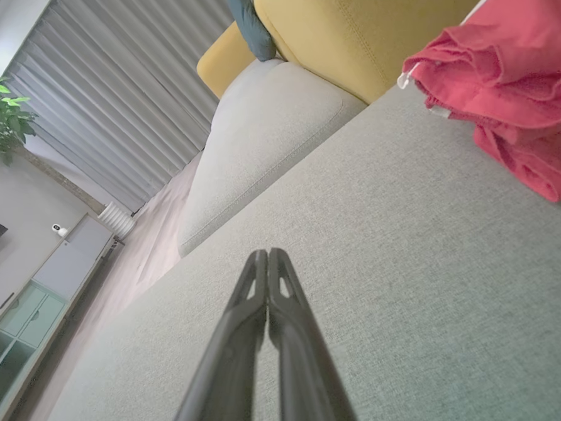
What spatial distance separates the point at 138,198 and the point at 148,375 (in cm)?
424.6

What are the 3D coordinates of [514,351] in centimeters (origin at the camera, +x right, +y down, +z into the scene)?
(11.2, 6.8, 14.6)

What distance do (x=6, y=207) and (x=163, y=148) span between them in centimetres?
175.6

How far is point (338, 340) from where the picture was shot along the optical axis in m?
0.206

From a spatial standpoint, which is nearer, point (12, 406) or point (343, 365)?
point (343, 365)

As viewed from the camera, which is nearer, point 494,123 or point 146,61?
point 494,123

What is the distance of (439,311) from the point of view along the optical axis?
0.178m

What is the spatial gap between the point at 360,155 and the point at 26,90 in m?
4.461

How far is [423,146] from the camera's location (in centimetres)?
28.3

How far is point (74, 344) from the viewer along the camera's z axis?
2006 mm

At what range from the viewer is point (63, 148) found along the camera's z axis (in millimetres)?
3751

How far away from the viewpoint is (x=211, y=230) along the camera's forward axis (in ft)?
2.340

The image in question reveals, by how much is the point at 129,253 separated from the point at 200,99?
1974 mm

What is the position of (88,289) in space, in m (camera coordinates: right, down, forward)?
(-1.891, 0.777, 2.894)

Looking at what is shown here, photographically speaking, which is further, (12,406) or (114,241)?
(114,241)

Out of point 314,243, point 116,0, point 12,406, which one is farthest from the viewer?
point 116,0

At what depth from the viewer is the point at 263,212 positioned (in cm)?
41.5

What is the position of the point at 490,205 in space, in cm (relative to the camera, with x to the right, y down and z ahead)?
(13.3, -0.3, 20.2)

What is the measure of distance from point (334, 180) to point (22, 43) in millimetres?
4350

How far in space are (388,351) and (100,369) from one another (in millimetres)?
458

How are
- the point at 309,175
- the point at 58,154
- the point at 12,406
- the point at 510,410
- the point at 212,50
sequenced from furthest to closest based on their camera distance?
the point at 58,154 > the point at 212,50 > the point at 12,406 > the point at 309,175 > the point at 510,410

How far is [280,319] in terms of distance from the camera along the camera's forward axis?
7.3cm

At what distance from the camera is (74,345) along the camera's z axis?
1986 millimetres
